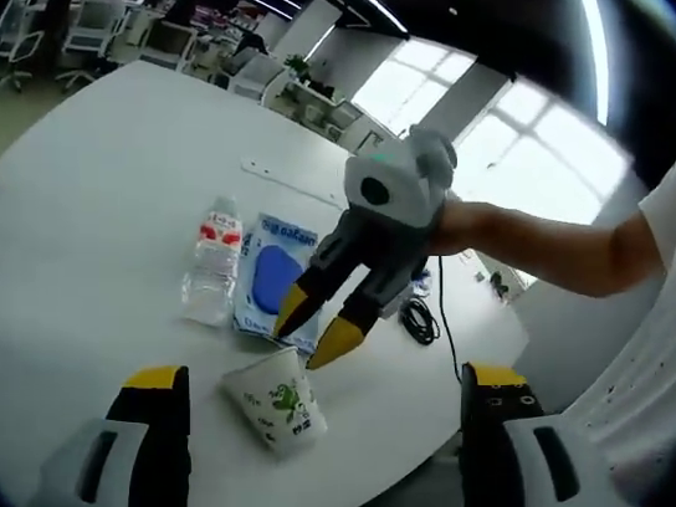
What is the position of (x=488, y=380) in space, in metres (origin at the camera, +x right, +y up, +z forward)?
(0.061, -0.051, 0.083)

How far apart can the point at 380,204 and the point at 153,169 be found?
0.348 meters

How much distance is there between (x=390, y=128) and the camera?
11.475ft

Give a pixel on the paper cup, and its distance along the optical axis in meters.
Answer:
[277,403], 0.171 meters

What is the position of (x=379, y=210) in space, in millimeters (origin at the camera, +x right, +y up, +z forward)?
(32, 33, 198)

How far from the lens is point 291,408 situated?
6.82 inches

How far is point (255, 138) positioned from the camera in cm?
62.8

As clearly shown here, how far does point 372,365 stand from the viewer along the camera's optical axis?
13.55 inches

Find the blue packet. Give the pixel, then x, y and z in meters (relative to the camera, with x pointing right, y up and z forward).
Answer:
(275, 278), at (-0.080, -0.032, 0.326)

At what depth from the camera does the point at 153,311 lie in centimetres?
19.9

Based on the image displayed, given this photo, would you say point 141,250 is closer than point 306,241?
Yes

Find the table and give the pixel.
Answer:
[70, 206]

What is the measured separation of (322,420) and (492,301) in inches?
51.94

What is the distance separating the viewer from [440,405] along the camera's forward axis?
1.219ft

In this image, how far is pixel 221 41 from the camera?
1995 mm

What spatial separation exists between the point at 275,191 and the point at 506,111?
3.083 meters

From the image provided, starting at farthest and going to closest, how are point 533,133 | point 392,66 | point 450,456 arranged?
point 392,66
point 533,133
point 450,456

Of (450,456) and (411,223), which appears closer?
(411,223)

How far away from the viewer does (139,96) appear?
40.7 cm

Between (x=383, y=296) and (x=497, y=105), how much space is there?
3326 millimetres

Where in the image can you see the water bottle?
(213, 262)
